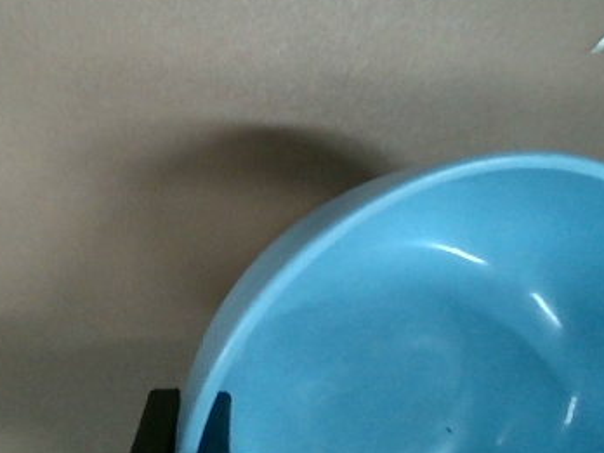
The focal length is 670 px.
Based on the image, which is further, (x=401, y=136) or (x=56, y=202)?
(x=401, y=136)

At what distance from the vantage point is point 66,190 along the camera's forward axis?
0.539ft

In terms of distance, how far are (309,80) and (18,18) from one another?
0.074 m

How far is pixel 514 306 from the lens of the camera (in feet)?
0.637

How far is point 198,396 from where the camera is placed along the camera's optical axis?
0.131 meters

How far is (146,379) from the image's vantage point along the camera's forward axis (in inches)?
7.41

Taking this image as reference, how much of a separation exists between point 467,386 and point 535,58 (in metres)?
0.096

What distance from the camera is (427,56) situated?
0.187m

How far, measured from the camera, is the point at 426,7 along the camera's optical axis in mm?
183

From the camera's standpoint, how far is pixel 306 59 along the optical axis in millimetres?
176

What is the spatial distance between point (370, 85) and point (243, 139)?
38mm

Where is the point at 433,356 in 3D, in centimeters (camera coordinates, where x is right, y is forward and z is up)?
(3.6, 19.7, -3.7)

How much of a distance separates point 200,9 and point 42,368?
0.340ft

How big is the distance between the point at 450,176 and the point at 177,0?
0.255ft

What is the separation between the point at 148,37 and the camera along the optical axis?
0.525 ft

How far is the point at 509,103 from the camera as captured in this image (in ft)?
0.659

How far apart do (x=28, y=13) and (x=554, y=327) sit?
0.526ft

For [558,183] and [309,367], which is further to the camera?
[309,367]

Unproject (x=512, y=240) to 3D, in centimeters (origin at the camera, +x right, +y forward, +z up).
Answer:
(5.5, 18.3, -0.3)

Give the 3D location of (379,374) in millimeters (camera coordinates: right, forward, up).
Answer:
(21, 194, -41)

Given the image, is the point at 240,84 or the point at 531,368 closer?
the point at 240,84
